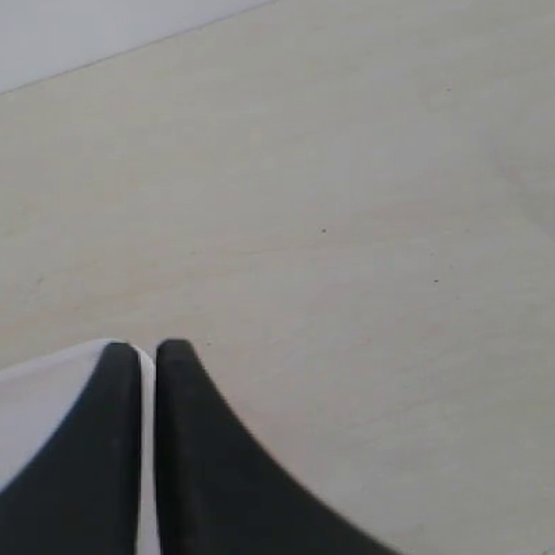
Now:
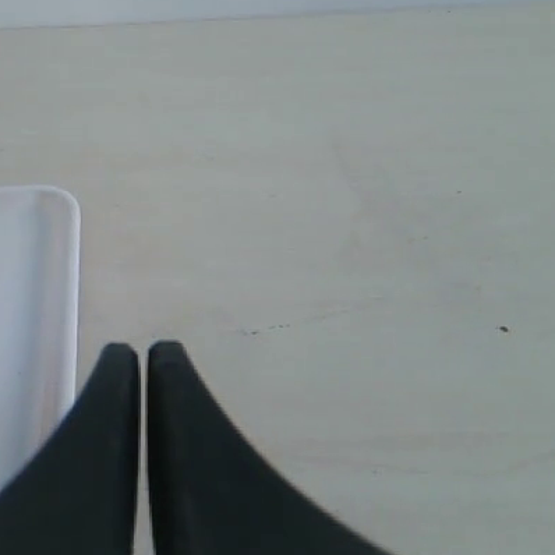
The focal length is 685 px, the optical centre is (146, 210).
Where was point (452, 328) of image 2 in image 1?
out of view
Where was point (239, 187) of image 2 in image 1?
[378, 276]
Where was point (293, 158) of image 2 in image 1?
[445, 203]
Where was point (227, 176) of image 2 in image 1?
[356, 259]
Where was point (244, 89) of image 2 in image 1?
[338, 103]
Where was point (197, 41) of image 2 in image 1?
[254, 44]
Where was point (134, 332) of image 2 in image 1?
out of view
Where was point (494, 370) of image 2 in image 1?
out of view
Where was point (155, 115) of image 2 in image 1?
[227, 175]
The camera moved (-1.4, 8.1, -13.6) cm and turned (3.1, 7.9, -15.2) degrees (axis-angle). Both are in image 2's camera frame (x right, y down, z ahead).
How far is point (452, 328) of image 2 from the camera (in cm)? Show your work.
Same point in image 1: out of view, so can't triangulate
Depth by eye: about 34.1 cm
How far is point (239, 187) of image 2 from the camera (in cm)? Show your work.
Same point in image 1: (378, 276)
Lens distortion: small
Without the rotation = (378, 276) rotated by (-3.1, -7.9, 15.2) degrees = (250, 355)
Parallax in y = 355 - 187 = 168 px
Pixels from centre = 355 - 210 = 145 px
Depth = (focal length * move down - pixels from centre * move ahead) / parallax = (685 * 8.1 - 145 * (-13.6)) / 168 = (5548.5 - (-1972)) / 168 = 7520.5 / 168 = 44.8 cm
